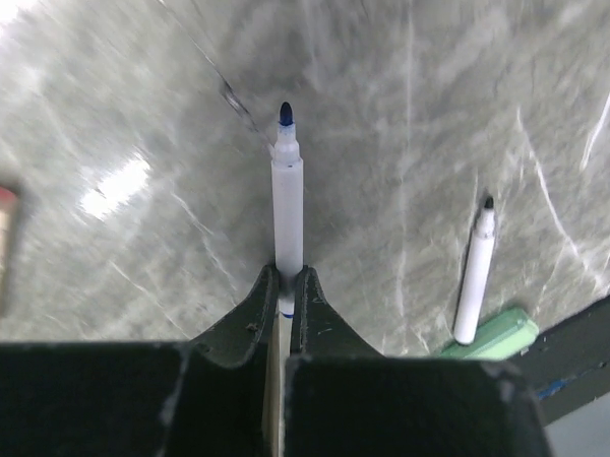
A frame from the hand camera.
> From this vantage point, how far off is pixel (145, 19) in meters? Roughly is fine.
0.10 m
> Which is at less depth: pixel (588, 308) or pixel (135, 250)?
Pixel (135, 250)
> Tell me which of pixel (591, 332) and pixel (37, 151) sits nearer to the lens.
Pixel (37, 151)
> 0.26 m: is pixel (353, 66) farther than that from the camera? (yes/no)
No
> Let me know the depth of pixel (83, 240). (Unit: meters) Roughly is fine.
0.13 m
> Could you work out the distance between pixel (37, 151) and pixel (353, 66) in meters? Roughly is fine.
0.09 m
